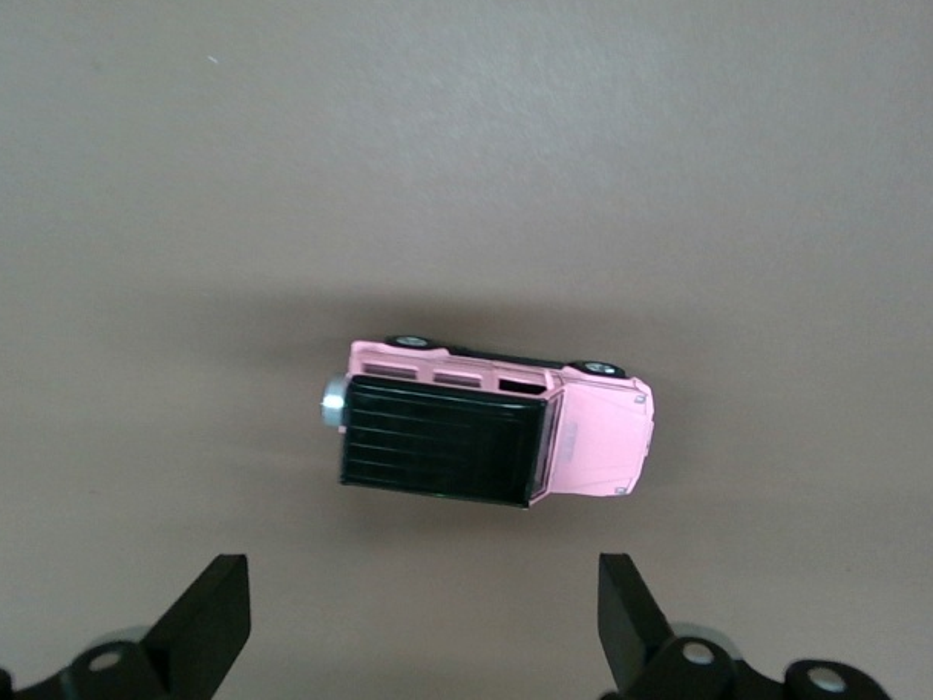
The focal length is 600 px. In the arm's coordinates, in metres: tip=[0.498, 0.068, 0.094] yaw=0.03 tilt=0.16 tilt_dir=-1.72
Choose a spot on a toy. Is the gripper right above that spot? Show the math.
Toy: at (489, 438)
Where the gripper would land: (438, 475)
Gap right in the picture ≈ 0.018 m
Gap up in the picture ≈ 0.014 m
Picture right, in the arm's axes = (cos(yaw), sin(yaw)) = (cos(0.03), sin(0.03)) = (1.000, 0.030)
Picture up, in the arm's axes = (-sin(yaw), cos(yaw)) = (-0.030, 1.000)
Move = gap right · picture right + gap up · picture up = 0.018 · (1.000, 0.030) + 0.014 · (-0.030, 1.000) = (0.018, 0.015) m
Target = tip + move = (0.498, 0.068) + (0.018, 0.015) = (0.516, 0.083) m
Distance to move = √(0.018² + 0.015²) = 0.023 m
Lined up (within 0.02 m)? 0.023 ≥ 0.02, so no
